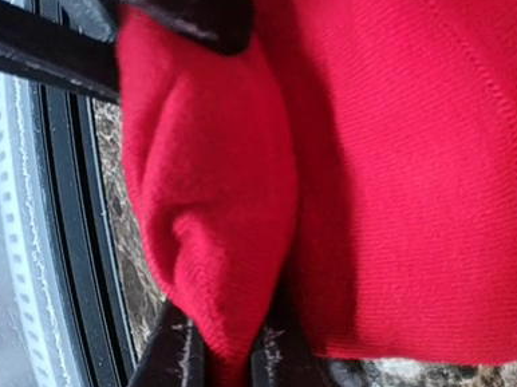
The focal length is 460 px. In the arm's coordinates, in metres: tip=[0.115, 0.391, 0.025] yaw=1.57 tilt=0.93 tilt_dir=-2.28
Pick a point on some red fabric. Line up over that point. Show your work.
Red fabric: pixel (434, 68)
Where the gripper would land: (270, 281)
Error right in the image: about 0.033 m
Error up in the image: about 0.040 m
Image right, in the arm's axes = (cos(yaw), sin(yaw)) = (cos(1.57), sin(1.57)) = (0.001, 1.000)
Image up, in the arm's axes = (-sin(yaw), cos(yaw)) = (-1.000, 0.001)
Move = error right * image right + error up * image up = 0.033 * (0.001, 1.000) + 0.040 * (-1.000, 0.001) = (-0.040, 0.033) m
Goal = tip + move = (0.115, 0.391) + (-0.040, 0.033) = (0.075, 0.424) m
Length of the move = sqrt((-0.040)^2 + 0.033^2) = 0.052 m
Already lined up (within 0.02 m)? 0.052 >= 0.02, so no
